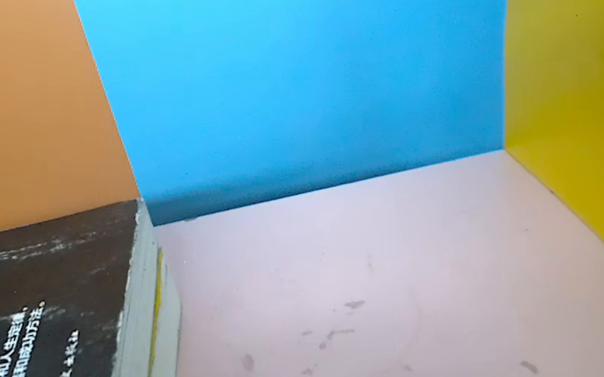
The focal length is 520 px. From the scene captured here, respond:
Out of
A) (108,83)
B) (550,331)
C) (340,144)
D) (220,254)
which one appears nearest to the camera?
(550,331)

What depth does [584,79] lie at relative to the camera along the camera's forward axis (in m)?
0.192

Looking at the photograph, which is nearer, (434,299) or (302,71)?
(434,299)

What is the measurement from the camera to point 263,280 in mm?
210

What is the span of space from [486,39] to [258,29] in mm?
134

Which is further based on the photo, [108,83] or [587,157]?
[108,83]

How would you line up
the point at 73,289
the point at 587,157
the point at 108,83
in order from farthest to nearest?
the point at 108,83 → the point at 587,157 → the point at 73,289

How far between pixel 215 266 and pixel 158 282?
46 mm

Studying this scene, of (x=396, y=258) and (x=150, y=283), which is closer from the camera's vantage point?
(x=150, y=283)

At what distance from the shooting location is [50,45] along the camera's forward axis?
332mm

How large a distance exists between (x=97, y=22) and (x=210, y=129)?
0.104 m

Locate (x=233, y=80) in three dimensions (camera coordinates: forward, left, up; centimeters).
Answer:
(36.0, 4.9, 6.8)

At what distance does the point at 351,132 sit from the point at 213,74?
101 millimetres

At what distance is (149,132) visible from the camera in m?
0.369

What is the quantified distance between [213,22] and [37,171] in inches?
6.82

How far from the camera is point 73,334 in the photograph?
0.441 feet

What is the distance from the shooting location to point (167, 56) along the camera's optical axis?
1.138 ft

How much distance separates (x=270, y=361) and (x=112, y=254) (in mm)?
62

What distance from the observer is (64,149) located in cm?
36.7

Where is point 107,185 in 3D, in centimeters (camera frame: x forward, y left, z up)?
(38.4, 15.0, 0.3)

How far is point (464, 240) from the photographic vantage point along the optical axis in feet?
0.701

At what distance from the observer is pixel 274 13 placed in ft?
1.128

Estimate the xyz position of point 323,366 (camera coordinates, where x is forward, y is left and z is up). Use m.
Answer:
(0.171, -0.005, -0.052)
